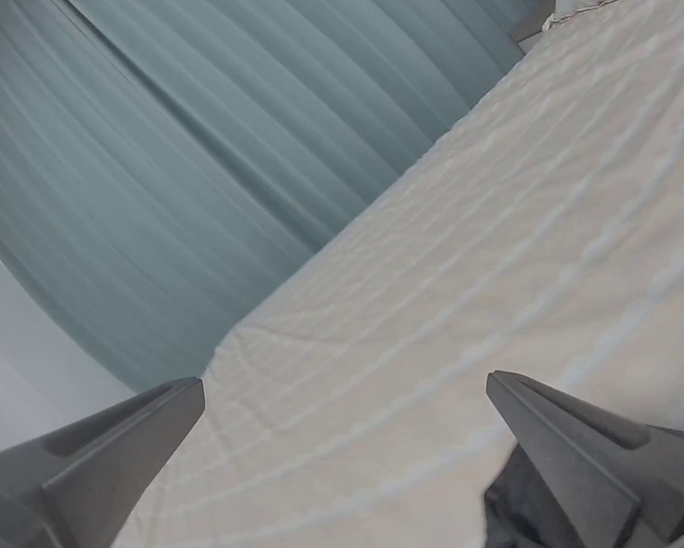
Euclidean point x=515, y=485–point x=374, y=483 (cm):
13
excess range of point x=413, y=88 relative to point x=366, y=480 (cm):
81
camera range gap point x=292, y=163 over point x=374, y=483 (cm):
95
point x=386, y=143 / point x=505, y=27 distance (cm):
76
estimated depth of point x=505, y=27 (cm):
98
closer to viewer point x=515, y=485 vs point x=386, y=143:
point x=515, y=485
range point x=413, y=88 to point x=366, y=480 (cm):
124
